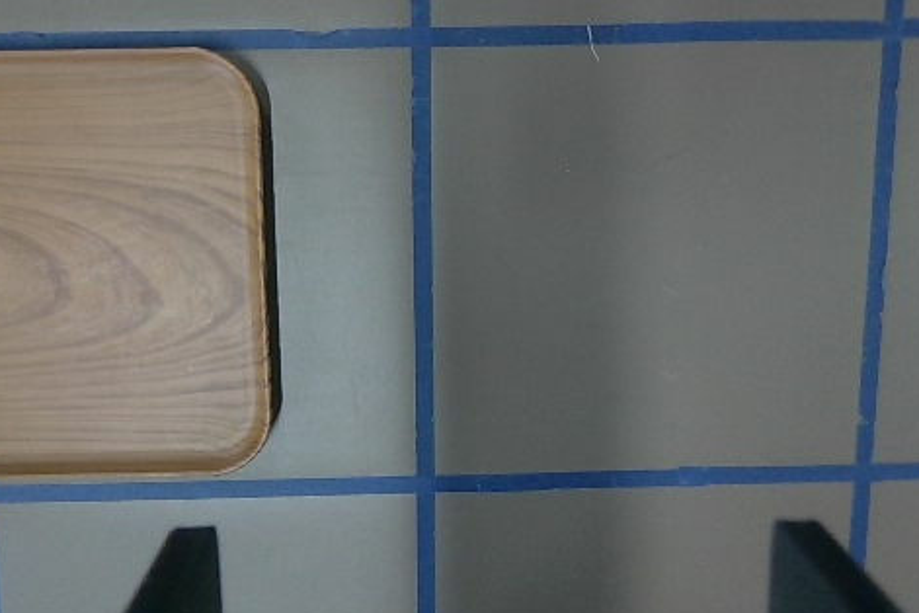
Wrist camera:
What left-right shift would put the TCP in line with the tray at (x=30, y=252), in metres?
left 0.215 m
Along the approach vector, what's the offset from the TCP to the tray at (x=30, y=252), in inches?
around 12.3 in
